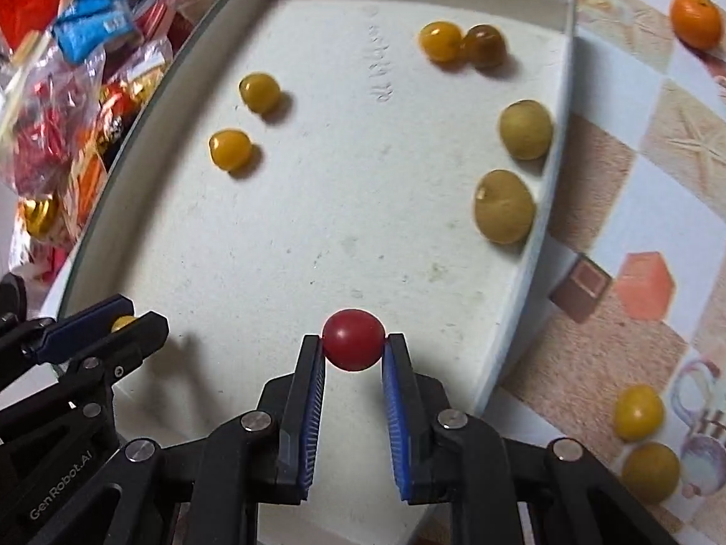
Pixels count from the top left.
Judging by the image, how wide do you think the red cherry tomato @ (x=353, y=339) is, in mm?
About 20 millimeters.
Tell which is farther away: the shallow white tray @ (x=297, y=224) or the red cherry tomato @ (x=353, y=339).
The shallow white tray.
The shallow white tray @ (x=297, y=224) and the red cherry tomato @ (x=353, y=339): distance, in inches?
Close to 3.1 inches.
